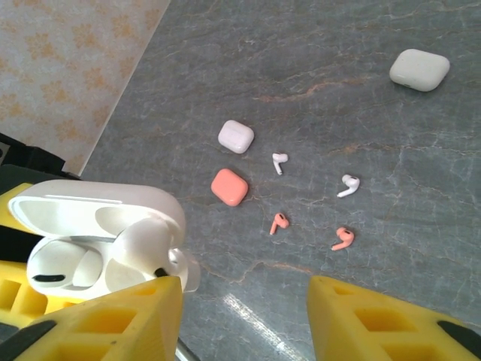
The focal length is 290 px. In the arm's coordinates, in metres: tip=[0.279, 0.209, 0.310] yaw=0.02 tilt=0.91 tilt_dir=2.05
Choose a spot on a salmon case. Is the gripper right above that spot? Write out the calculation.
Salmon case: pixel (229, 187)
Where the gripper would land: (371, 281)
Gap right in the image ~ -0.180 m
Gap up in the image ~ 0.135 m
Image right, in the arm's axes = (cos(yaw), sin(yaw)) = (cos(0.02), sin(0.02)) = (1.000, 0.020)
Image up, in the arm's axes = (-sin(yaw), cos(yaw)) = (-0.020, 1.000)
Move = gap right * image right + gap up * image up = -0.180 * (1.000, 0.020) + 0.135 * (-0.020, 1.000) = (-0.183, 0.131) m
Goal = tip + move = (0.279, 0.209) + (-0.183, 0.131) = (0.096, 0.340) m
Length of the move = sqrt((-0.183)**2 + 0.131**2) = 0.225 m
Lined up (within 0.02 m)? 0.225 >= 0.02, so no
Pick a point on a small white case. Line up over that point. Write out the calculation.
Small white case: pixel (237, 135)
Where the gripper would land: (371, 281)
Gap right in the image ~ -0.165 m
Gap up in the image ~ 0.215 m
Image right, in the arm's axes = (cos(yaw), sin(yaw)) = (cos(0.02), sin(0.02)) = (1.000, 0.020)
Image up, in the arm's axes = (-sin(yaw), cos(yaw)) = (-0.020, 1.000)
Move = gap right * image right + gap up * image up = -0.165 * (1.000, 0.020) + 0.215 * (-0.020, 1.000) = (-0.169, 0.212) m
Goal = tip + move = (0.279, 0.209) + (-0.169, 0.212) = (0.110, 0.421) m
Length of the move = sqrt((-0.169)**2 + 0.212**2) = 0.271 m
Lined up before the move (within 0.02 m)? 0.271 >= 0.02, so no
